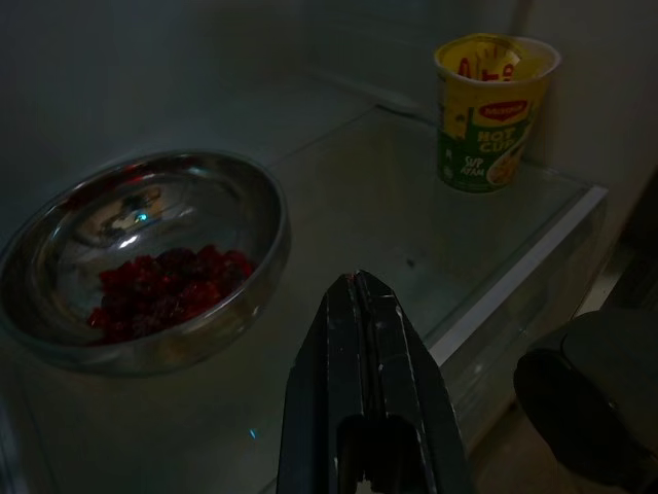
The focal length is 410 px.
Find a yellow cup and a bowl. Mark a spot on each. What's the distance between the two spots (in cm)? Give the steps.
Yellow cup: at (474, 133), depth ≈ 30.8 cm
Bowl: at (154, 205), depth ≈ 29.8 cm
Difference in the image plane ≈ 24.2 cm
Depth difference = 30.8 − 29.8 = 1.0 cm
Distance = √(difference in the image plane² + depth difference²) = √(24.2² + 1.0²) = 24.2 cm
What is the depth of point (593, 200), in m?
0.342
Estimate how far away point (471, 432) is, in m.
0.476
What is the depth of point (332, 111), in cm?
48.5
